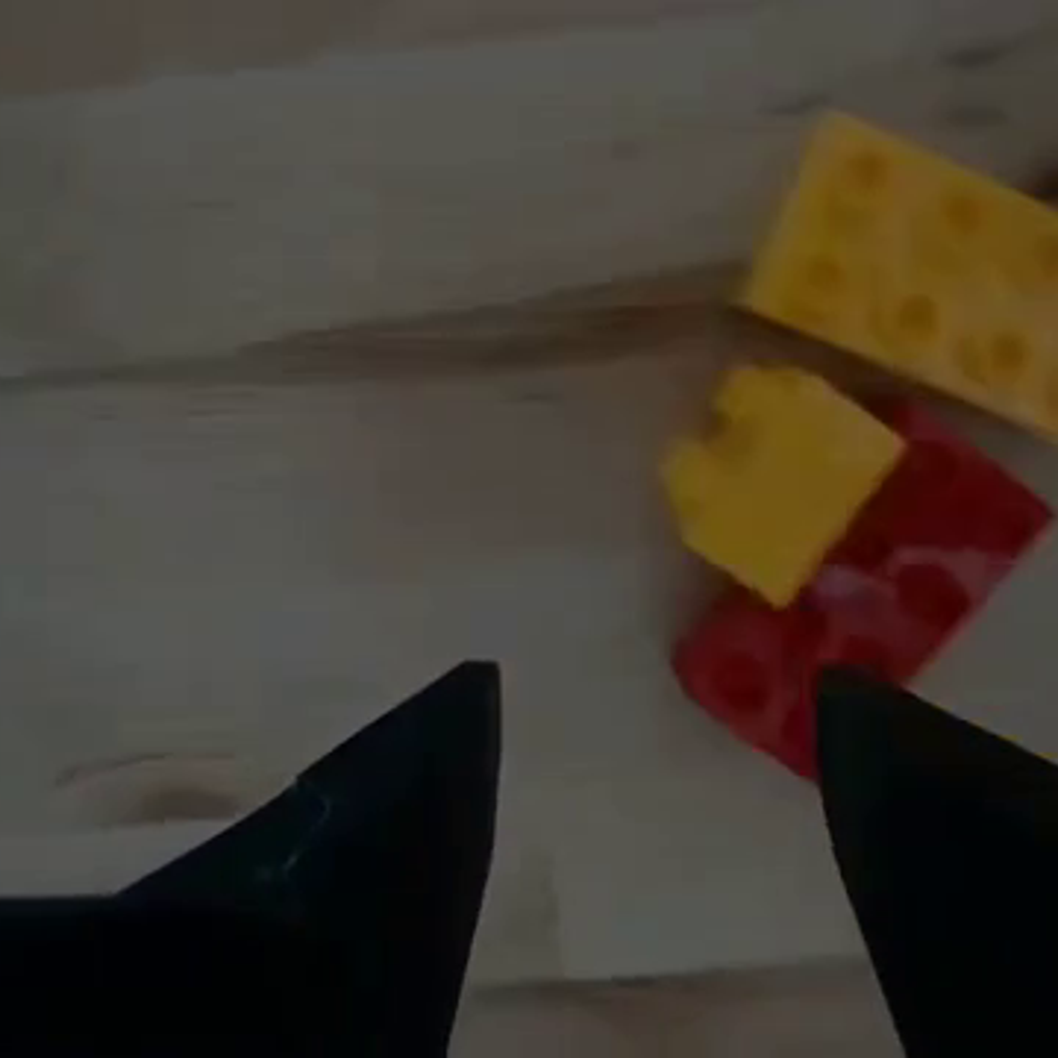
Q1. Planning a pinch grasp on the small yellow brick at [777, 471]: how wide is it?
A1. 1.1 inches

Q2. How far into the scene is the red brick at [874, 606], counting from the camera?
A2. 6.4 inches

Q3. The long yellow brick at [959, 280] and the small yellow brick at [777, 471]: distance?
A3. 1.6 inches

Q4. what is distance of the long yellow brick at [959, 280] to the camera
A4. 5.9 inches

